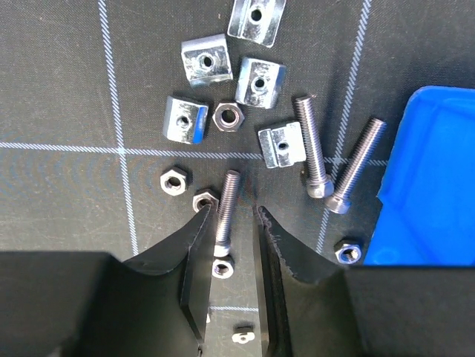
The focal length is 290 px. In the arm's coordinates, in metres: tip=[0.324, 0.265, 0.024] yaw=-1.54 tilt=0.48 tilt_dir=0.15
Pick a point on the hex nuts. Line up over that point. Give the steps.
Hex nuts: at (204, 198)
Spot straight below the gripper: (234, 206)
Error right in the image ≈ -0.016 m
Error up in the image ≈ 0.005 m
Image right, in the arm's axes = (cos(yaw), sin(yaw)) = (cos(-1.54), sin(-1.54)) = (0.031, -1.000)
Image up, in the arm's axes = (-sin(yaw), cos(yaw)) = (1.000, 0.031)
Move = error right × image right + error up × image up = -0.016 × (0.031, -1.000) + 0.005 × (1.000, 0.031) = (0.005, 0.016) m
New position = tip + move = (0.324, 0.265) + (0.005, 0.016) = (0.329, 0.281) m
Distance to move = √(0.005² + 0.016²) = 0.017 m
Lined up before the move (within 0.02 m)? 0.017 < 0.02, so yes
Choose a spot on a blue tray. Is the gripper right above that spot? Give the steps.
Blue tray: at (438, 178)
Spot straight below the gripper: (234, 206)
Error right in the image ≈ 0.079 m
Error up in the image ≈ 0.034 m
Image right, in the arm's axes = (cos(yaw), sin(yaw)) = (cos(-1.54), sin(-1.54)) = (0.031, -1.000)
Image up, in the arm's axes = (-sin(yaw), cos(yaw)) = (1.000, 0.031)
Move = error right × image right + error up × image up = 0.079 × (0.031, -1.000) + 0.034 × (1.000, 0.031) = (0.036, -0.078) m
New position = tip + move = (0.324, 0.265) + (0.036, -0.078) = (0.360, 0.187) m
Distance to move = √(0.036² + (-0.078)²) = 0.086 m
Lined up (within 0.02 m)? 0.086 ≥ 0.02, so no
